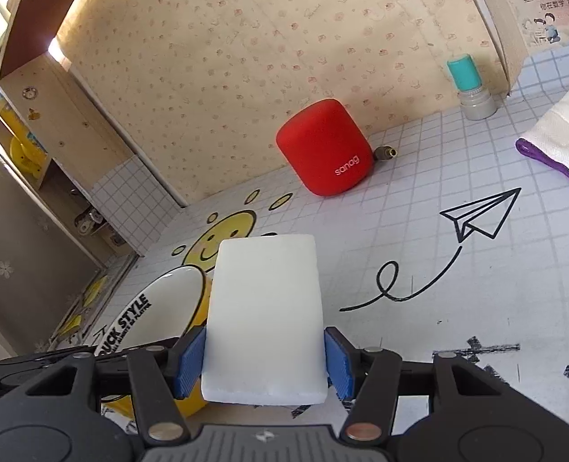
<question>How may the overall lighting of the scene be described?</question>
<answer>Bright indoor lighting</answer>
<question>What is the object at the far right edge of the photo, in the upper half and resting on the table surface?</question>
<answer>It is a white cloth with a purple edge.</answer>
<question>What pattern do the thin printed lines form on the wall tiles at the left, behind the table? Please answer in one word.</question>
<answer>Grid</answer>
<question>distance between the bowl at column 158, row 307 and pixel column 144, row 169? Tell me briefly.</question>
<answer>Estimated: 439 millimetres.</answer>
